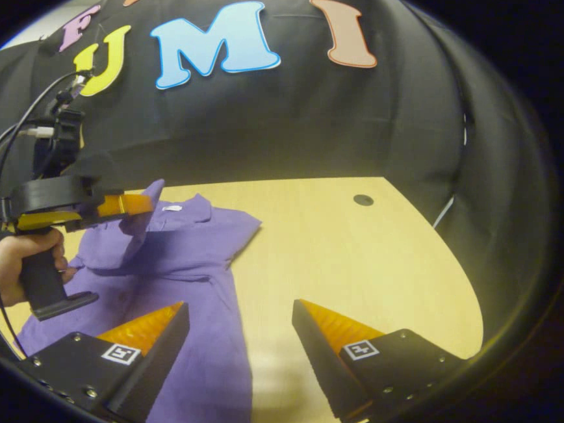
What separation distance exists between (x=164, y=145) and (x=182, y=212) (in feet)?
0.907

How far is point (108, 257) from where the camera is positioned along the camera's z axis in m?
0.294

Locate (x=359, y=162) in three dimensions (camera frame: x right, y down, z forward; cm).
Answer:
(24.1, -16.3, 58.8)

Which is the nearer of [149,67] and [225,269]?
[225,269]

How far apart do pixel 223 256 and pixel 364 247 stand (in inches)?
9.66

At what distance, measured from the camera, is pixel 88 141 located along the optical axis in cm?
48.7

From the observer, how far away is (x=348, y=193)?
0.510 m

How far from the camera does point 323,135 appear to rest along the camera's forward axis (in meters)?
0.537

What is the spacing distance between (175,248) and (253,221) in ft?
0.515

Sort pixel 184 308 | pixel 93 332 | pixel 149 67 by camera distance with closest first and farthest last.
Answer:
pixel 184 308 < pixel 93 332 < pixel 149 67

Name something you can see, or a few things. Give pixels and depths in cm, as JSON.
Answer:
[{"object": "desk", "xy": [373, 258], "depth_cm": 32.7}]

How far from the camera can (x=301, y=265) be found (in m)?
0.326

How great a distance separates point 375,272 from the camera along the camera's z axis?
0.301 metres

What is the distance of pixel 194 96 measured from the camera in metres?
0.449

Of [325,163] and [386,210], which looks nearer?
[386,210]

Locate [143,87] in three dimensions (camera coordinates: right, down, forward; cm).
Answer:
(-38.7, -43.4, 41.4)

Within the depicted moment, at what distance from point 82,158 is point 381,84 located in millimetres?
1108

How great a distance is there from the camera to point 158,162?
561 millimetres
